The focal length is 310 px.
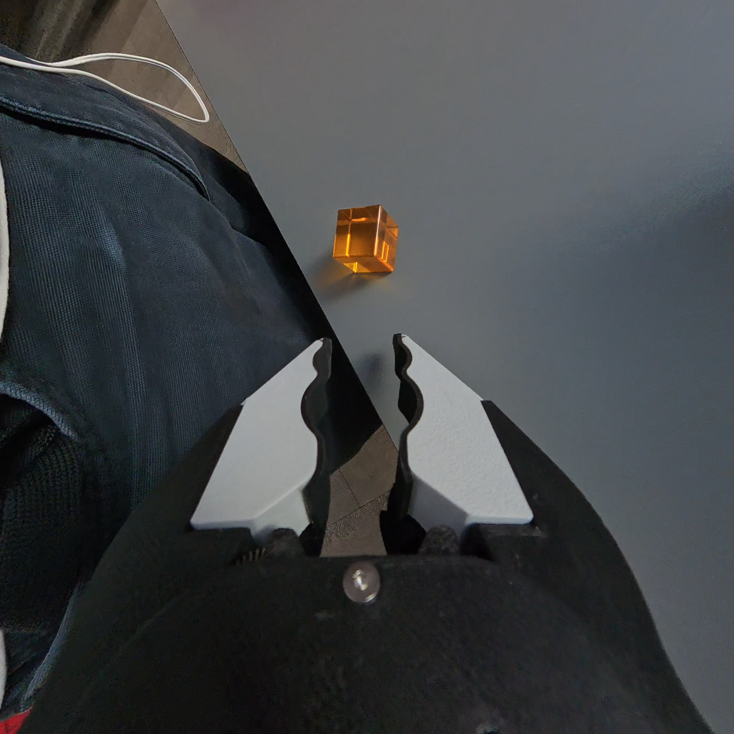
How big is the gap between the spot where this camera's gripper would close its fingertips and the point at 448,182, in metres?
0.091

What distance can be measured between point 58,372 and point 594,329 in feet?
0.663

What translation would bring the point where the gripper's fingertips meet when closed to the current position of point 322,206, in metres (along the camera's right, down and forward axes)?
(-0.026, -0.085, 0.036)

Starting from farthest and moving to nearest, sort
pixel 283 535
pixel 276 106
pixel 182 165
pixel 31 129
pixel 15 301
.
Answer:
1. pixel 276 106
2. pixel 182 165
3. pixel 31 129
4. pixel 15 301
5. pixel 283 535

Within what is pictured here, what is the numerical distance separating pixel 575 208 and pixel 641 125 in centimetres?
3.7

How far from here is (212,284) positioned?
0.159 m

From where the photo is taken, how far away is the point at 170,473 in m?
0.072

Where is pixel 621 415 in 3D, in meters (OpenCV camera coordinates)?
(0.102, 0.019, 0.123)

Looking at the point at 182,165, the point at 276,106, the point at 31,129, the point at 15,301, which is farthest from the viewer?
the point at 276,106

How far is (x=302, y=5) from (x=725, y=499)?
343 millimetres

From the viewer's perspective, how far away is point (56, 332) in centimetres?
10.9

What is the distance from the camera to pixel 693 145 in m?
0.117

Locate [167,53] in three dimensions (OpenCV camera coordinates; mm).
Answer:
(-982, -1541, 1515)

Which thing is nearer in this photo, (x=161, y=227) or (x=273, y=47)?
(x=161, y=227)

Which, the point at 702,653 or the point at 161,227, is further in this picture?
the point at 161,227

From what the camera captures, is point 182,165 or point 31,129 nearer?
point 31,129

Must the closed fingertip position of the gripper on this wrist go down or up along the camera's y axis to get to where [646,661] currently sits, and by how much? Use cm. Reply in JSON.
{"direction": "down", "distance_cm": 5.6}

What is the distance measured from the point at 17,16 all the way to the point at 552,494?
14.467 ft

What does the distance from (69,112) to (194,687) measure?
218 mm

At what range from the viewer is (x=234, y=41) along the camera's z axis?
0.228 meters

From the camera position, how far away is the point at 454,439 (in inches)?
3.21

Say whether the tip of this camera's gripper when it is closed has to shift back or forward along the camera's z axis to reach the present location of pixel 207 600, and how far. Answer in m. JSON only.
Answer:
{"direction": "back", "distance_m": 0.105}

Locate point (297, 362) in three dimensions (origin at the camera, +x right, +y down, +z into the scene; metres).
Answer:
(-0.026, -0.001, 0.114)

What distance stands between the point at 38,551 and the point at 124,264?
105 mm

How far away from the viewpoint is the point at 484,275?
0.484ft

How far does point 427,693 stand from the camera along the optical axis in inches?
1.56

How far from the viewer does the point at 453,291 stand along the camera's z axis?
15.4 cm
